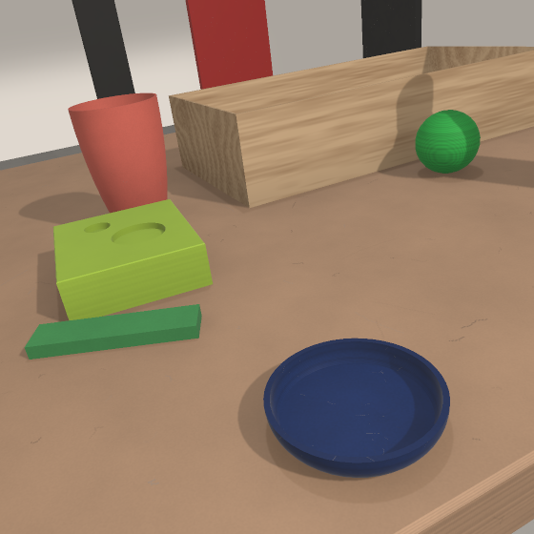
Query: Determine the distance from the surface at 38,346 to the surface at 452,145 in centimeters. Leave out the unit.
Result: 27
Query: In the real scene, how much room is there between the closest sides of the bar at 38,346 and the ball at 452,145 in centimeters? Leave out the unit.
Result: 21
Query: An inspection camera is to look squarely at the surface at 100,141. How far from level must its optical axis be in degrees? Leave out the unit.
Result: 3
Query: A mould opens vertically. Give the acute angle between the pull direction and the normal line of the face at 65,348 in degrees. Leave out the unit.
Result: 90
